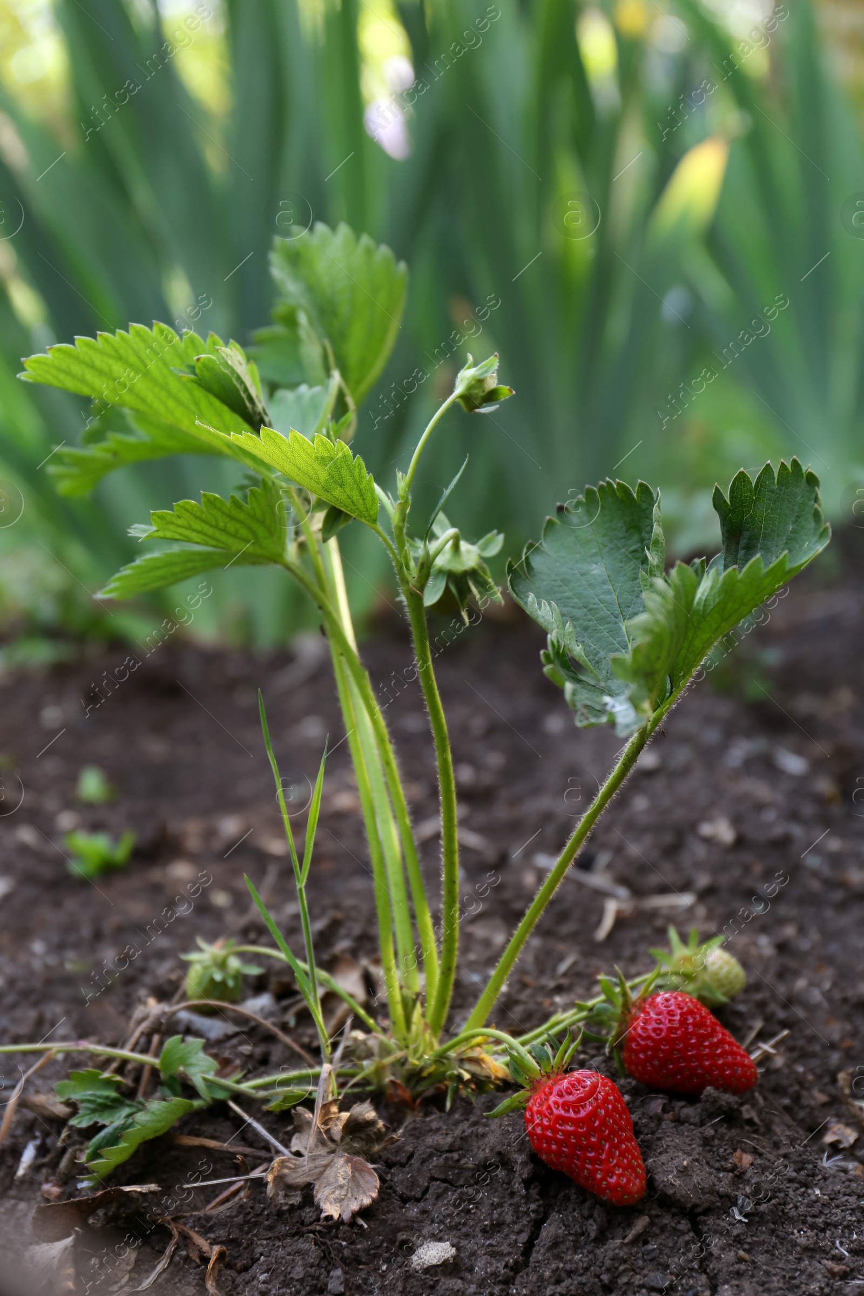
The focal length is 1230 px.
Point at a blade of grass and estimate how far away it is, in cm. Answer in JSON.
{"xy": [312, 818], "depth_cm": 25.6}
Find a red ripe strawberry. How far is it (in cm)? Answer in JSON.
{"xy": [586, 1134], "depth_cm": 25.2}
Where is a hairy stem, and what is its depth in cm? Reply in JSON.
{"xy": [375, 785], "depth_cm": 29.8}
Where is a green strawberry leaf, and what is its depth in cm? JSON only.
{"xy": [728, 581], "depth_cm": 23.0}
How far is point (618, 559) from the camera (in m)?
0.272
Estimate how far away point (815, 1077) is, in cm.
31.9
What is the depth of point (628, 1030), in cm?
28.5
